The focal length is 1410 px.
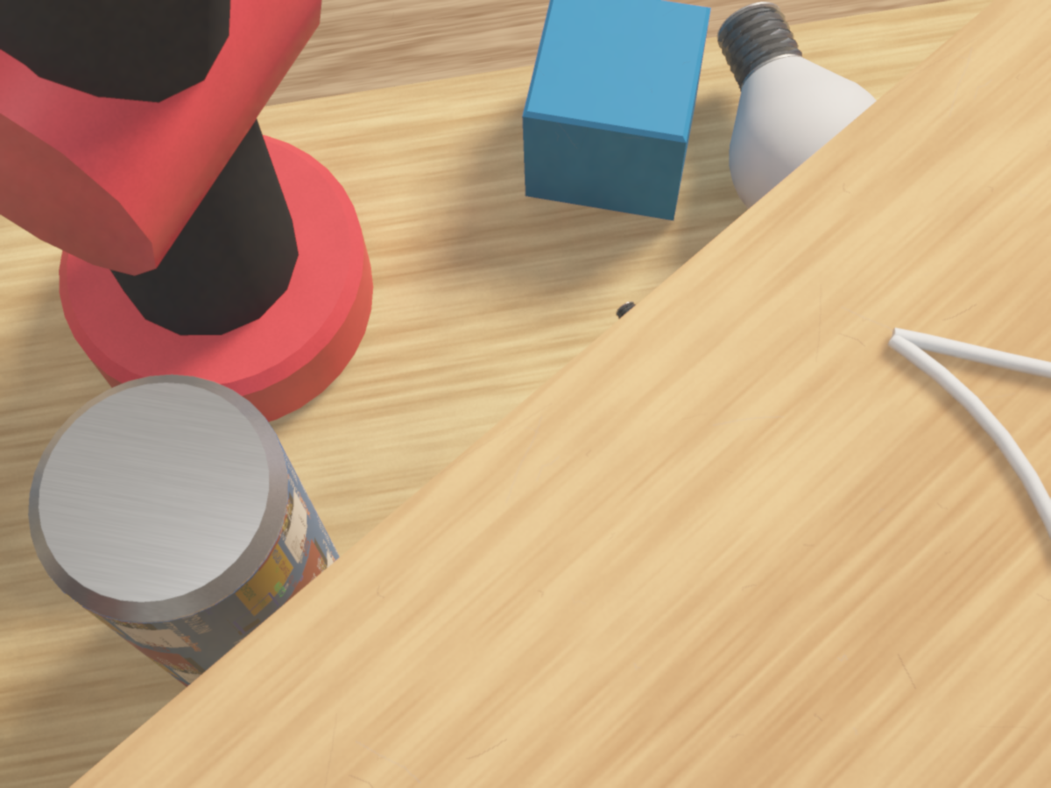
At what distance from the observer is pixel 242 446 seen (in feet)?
1.173

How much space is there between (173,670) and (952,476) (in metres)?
0.238

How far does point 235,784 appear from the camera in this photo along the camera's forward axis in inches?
9.95

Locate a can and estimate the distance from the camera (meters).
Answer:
(175, 518), 0.351 meters

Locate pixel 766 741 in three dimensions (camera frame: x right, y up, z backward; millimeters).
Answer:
(44, -63, -254)

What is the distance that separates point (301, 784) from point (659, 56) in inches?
12.01

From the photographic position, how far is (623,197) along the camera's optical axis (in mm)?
508

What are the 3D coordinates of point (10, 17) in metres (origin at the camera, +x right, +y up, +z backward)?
(-0.112, 0.082, -0.306)

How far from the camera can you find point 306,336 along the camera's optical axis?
46.5cm

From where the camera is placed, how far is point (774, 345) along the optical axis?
0.930ft

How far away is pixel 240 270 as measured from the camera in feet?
1.433

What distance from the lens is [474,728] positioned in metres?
0.256

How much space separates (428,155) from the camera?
53.1 cm

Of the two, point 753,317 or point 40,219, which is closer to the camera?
point 753,317

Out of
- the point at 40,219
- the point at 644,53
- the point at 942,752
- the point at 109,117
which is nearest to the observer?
the point at 942,752

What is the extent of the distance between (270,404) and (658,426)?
0.227m

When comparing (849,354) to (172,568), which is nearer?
(849,354)

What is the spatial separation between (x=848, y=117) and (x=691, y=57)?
0.057 m
